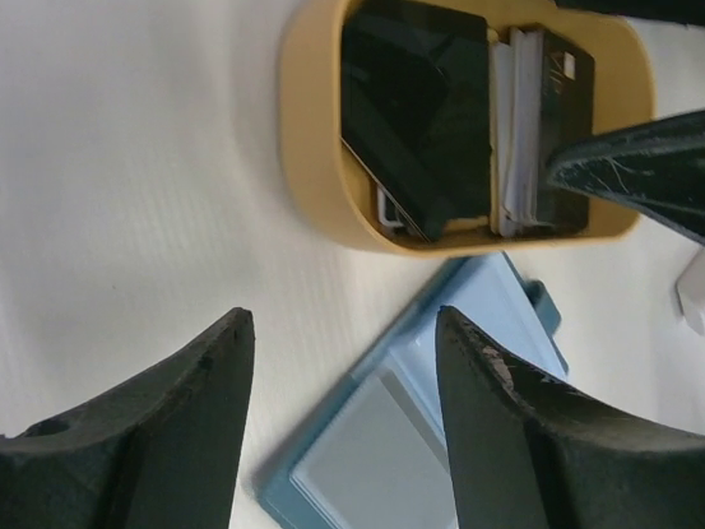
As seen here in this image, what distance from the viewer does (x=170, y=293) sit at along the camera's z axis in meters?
0.181

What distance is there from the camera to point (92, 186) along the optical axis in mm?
165

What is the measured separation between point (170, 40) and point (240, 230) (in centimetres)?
6.6

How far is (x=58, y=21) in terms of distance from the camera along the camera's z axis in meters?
0.156

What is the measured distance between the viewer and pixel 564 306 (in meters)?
0.307

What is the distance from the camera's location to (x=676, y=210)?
0.154m

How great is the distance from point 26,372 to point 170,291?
4.7 cm

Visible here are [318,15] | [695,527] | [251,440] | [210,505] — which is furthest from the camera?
[251,440]

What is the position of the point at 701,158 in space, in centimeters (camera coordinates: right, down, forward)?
(8.5, -2.6, 13.3)

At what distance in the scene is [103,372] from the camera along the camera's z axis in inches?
6.73

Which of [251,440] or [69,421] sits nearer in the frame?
[69,421]

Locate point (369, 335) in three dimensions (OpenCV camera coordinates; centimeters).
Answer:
(0.7, 3.0, 23.0)

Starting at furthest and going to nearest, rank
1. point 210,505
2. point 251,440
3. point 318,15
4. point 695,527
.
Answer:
1. point 251,440
2. point 318,15
3. point 210,505
4. point 695,527

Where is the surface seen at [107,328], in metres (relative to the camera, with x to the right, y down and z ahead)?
(-0.076, 0.020, 0.170)

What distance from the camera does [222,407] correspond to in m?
0.110

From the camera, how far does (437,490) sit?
0.248 meters

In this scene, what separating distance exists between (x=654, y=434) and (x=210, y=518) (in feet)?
0.246

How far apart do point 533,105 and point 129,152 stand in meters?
0.168

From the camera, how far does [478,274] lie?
24.3 cm

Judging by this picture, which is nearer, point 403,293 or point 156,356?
point 156,356

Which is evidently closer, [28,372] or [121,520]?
[121,520]

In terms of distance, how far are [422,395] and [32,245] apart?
158 mm

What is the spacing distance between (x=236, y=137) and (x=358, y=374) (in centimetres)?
10.4
